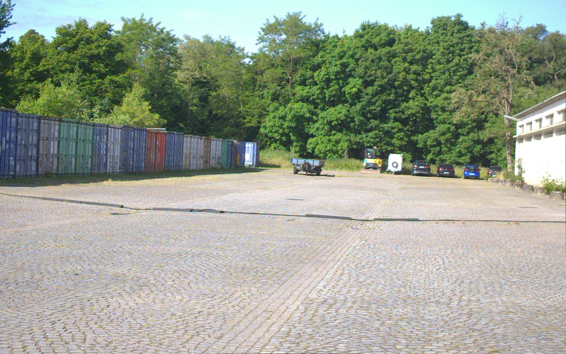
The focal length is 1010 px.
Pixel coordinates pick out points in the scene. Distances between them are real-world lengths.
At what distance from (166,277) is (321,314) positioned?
2621 mm

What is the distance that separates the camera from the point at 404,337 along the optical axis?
8825mm

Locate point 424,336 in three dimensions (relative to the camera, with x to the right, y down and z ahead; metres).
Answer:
(1.26, 1.42, 8.85)

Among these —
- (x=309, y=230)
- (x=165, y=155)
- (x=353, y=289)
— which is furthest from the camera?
(x=165, y=155)

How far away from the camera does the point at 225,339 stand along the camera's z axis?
8.40 metres

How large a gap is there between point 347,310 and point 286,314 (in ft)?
2.28

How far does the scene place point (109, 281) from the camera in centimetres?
1131

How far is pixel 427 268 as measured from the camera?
582 inches

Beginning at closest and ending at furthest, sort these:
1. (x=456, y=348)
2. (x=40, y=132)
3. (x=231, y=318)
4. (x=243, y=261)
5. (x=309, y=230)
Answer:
1. (x=456, y=348)
2. (x=231, y=318)
3. (x=243, y=261)
4. (x=309, y=230)
5. (x=40, y=132)

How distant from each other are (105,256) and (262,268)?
212cm

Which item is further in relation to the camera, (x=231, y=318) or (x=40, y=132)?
(x=40, y=132)

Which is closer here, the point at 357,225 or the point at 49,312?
the point at 49,312

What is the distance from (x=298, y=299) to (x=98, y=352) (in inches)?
153

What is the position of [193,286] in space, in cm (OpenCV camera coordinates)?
(-98, 126, 1126)

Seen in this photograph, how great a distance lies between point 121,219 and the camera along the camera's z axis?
2192 centimetres

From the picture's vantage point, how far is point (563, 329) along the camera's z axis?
30.6ft

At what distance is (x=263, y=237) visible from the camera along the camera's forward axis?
18.7m

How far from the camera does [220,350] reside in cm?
789

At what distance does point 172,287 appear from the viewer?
36.8 ft

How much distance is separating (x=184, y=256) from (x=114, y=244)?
1.78 m

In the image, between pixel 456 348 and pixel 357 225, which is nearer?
pixel 456 348

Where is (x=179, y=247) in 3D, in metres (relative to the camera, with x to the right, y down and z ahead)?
(-1.59, 1.15, 15.77)

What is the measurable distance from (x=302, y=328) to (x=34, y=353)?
8.92ft
